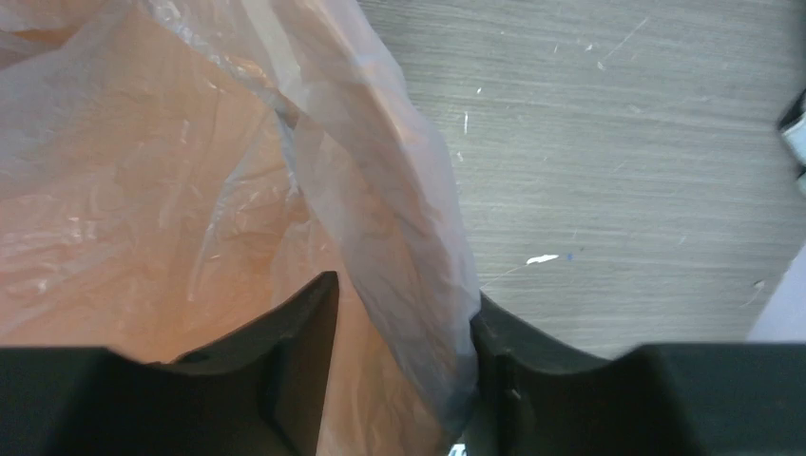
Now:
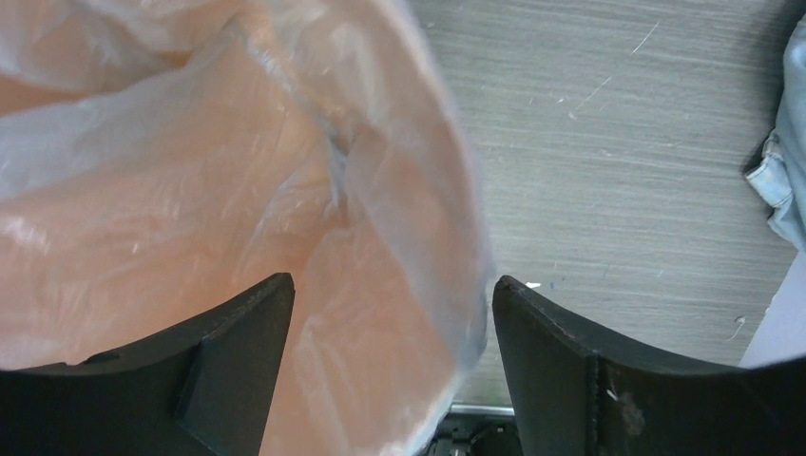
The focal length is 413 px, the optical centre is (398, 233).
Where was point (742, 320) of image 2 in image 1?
[760, 285]
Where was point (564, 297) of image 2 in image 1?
[581, 269]
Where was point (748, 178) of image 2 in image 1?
[784, 134]
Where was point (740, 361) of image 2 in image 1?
[753, 326]
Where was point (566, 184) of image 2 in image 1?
[591, 145]
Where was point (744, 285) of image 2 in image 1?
[766, 249]
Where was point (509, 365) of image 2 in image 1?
on the gripper
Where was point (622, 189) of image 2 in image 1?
[649, 150]
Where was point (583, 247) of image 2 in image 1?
[604, 214]
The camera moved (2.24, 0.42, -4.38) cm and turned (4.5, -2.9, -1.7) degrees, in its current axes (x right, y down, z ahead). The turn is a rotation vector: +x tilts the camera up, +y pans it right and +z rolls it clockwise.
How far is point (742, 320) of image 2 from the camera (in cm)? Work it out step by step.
Same point in image 1: (760, 285)
Lens distortion: small
With the camera's turn undone = (760, 285) rotated by (-4.5, 2.9, 1.7) degrees = (802, 333)
Disparity in x = 802 − 742 = 60 px
Pixels from centre = 802 − 398 = 404 px
Depth = (focal length × move right − pixels from centre × move ahead) / disparity = (413 × 2.24 − 404 × (-4.38)) / 60 = (925.12 − (-1769.52)) / 60 = 2694.64 / 60 = 44.9 cm
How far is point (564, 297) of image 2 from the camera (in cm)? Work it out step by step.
Same point in image 1: (581, 269)
Lens distortion: small
With the camera's turn undone = (581, 269) rotated by (-4.5, 2.9, 1.7) degrees = (607, 309)
Disparity in x = 607 − 564 = 43 px
Pixels from centre = 607 − 398 = 209 px
Depth = (focal length × move right − pixels from centre × move ahead) / disparity = (413 × 2.24 − 209 × (-4.38)) / 43 = (925.12 − (-915.42)) / 43 = 1840.54 / 43 = 42.8 cm
